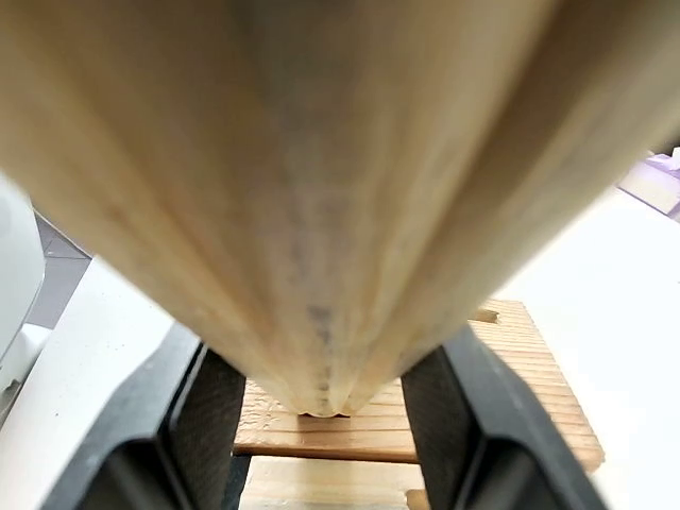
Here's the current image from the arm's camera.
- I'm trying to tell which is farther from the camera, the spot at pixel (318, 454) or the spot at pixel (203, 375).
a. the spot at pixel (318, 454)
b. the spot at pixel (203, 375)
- a
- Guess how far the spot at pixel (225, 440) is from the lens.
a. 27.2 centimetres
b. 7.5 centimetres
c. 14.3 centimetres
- b
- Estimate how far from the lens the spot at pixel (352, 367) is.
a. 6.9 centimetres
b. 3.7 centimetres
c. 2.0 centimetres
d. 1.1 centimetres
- a
